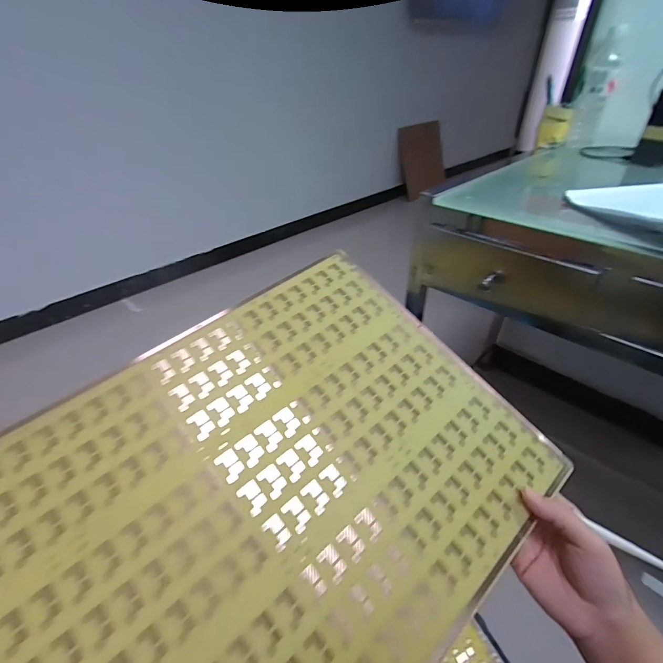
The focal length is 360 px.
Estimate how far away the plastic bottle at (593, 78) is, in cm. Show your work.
Edge pixels: (618, 24), (576, 148)
True size ≈ 28.3 cm
Size in pixels = √((618 − 576)² + (148 − 24)²) = 131 px
Depth = focal length × true size ÷ size in pixels = 360 × 28.3 ÷ 131 = 77.8 cm
